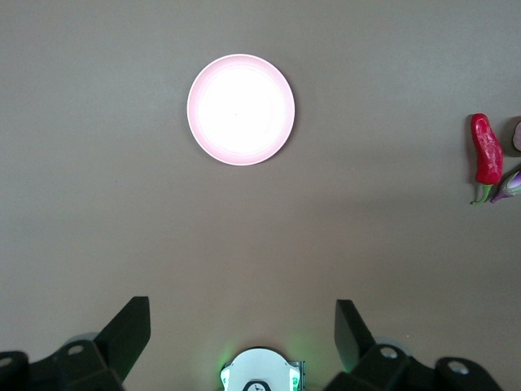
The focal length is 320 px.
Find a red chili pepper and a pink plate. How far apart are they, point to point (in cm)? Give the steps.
Red chili pepper: at (489, 150), depth ≈ 57.4 cm
Pink plate: at (241, 103), depth ≈ 59.4 cm
Gap across the image ≈ 46.6 cm
Depth gap = 59.4 - 57.4 = 2.0 cm
Straight-line distance = √(gap across the image² + depth gap²) = √(46.6² + 2.0²) = 46.6 cm
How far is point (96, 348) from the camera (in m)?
0.107
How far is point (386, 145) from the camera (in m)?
0.611
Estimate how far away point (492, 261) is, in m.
0.666
